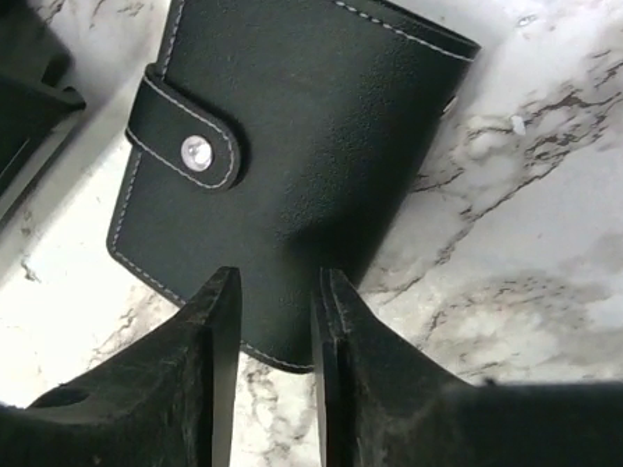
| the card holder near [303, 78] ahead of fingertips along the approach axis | 3 cm. |
